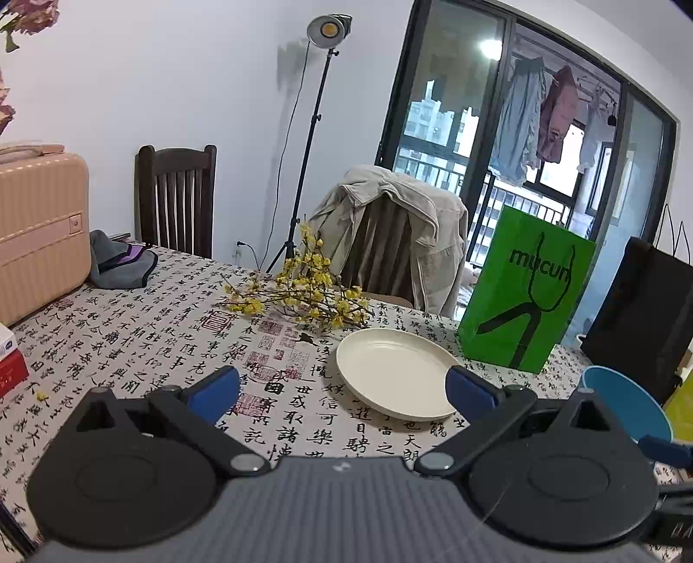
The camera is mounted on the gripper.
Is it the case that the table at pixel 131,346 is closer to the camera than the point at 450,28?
Yes
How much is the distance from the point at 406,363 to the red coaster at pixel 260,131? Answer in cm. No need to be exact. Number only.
Red coaster not visible
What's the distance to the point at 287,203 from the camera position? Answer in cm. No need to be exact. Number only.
179
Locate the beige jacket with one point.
443,245
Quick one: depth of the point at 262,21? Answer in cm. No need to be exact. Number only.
107
